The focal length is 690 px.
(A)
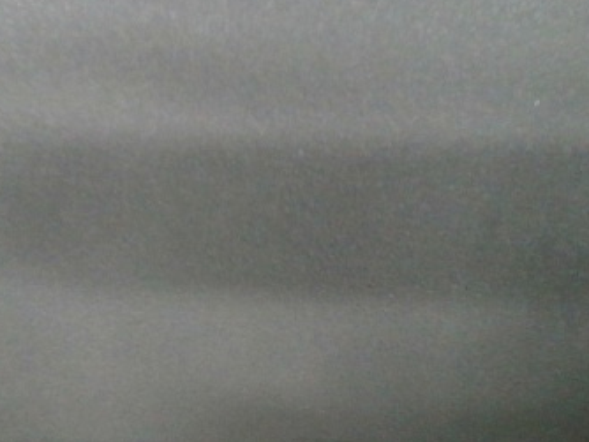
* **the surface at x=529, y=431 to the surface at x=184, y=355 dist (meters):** 0.079
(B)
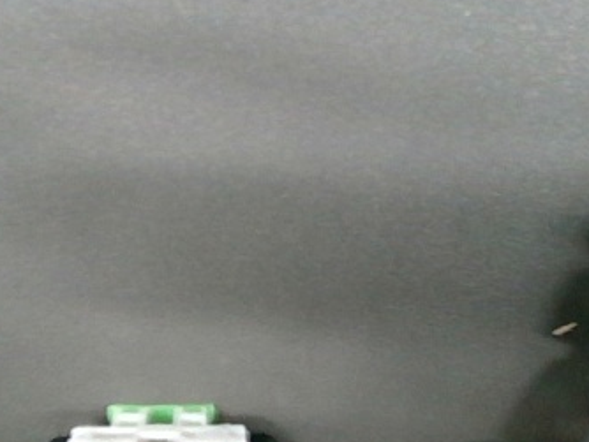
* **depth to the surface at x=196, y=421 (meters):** 0.145
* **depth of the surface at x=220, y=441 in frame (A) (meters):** 0.147
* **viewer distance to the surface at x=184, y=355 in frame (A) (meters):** 0.141
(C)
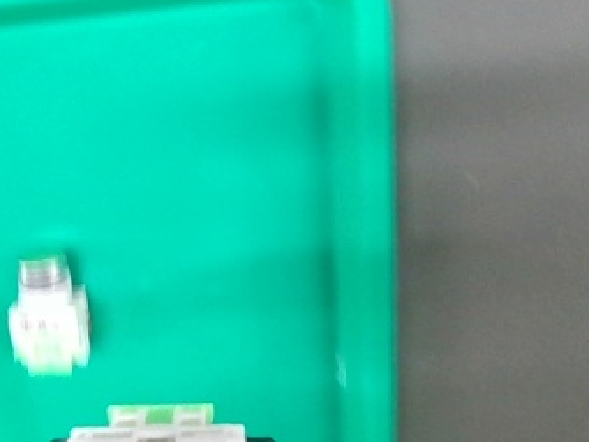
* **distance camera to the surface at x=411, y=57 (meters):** 0.346
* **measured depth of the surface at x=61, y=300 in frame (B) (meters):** 0.140
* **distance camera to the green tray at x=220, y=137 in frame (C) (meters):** 0.350
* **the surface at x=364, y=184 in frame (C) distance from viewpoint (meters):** 0.334
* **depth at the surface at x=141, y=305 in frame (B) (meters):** 0.143
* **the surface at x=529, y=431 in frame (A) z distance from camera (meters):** 0.156
